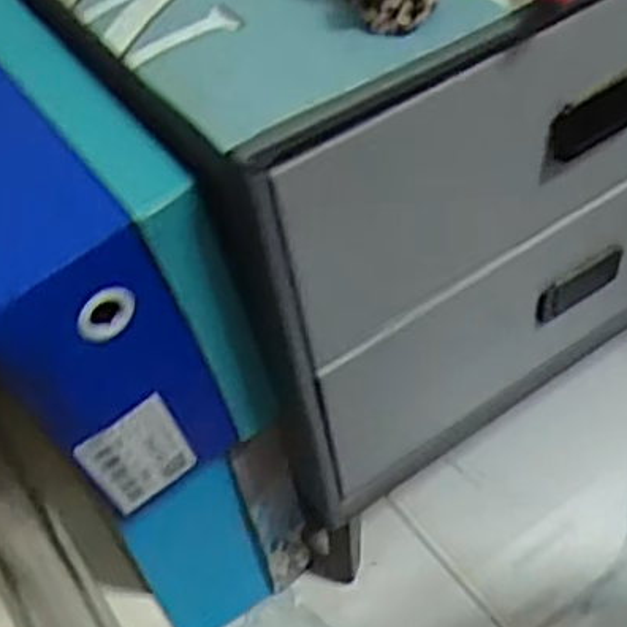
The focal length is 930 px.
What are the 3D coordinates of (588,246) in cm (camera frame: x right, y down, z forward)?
(19.0, -4.7, 63.1)

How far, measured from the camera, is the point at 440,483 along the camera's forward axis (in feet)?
2.73

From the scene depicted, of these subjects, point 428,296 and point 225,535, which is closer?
point 428,296

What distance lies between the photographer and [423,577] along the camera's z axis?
0.77 meters

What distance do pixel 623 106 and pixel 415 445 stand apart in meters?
0.27

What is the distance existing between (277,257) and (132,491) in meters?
0.17

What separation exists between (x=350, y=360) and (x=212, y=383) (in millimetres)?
82

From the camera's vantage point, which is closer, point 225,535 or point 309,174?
point 309,174

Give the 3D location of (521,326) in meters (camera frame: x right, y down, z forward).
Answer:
(0.148, 0.010, 0.651)

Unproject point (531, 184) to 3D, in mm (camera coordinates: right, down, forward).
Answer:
(133, -79, 558)

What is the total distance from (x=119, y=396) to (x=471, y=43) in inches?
9.92

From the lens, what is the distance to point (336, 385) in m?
0.56

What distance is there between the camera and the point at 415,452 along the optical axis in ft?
2.17

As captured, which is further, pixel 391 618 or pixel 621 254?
pixel 391 618

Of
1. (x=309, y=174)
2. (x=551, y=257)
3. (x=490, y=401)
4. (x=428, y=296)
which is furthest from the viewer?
(x=490, y=401)

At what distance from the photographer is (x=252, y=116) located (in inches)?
19.59

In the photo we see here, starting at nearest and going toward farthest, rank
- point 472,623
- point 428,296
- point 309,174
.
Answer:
point 309,174 < point 428,296 < point 472,623

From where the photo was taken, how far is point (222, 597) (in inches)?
29.83

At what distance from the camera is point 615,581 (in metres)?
0.71

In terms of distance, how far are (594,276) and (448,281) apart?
157 millimetres

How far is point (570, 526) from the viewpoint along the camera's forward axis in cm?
92.8

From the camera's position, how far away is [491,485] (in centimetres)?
85.3

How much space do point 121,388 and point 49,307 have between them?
0.07m
